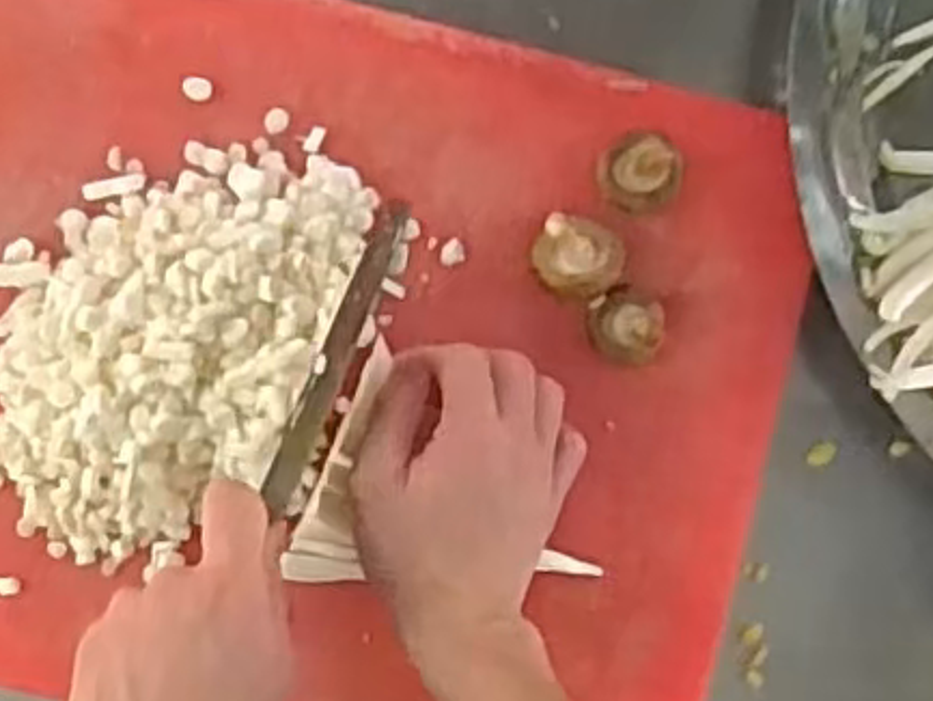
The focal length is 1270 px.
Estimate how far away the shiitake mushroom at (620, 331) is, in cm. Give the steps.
Edge pixels: (585, 326), (666, 326)
True size ~ 3.8 cm
Size in the image = 666 - 585 = 81 px
Distance = focal length * true size / size in the image = 1270 * 3.8 / 81 = 59.6 cm
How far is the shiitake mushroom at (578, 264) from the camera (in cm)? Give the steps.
Edge pixels: (529, 257), (626, 257)
True size ~ 4.5 cm
Size in the image = 626 - 529 = 97 px
Distance = focal length * true size / size in the image = 1270 * 4.5 / 97 = 58.9 cm
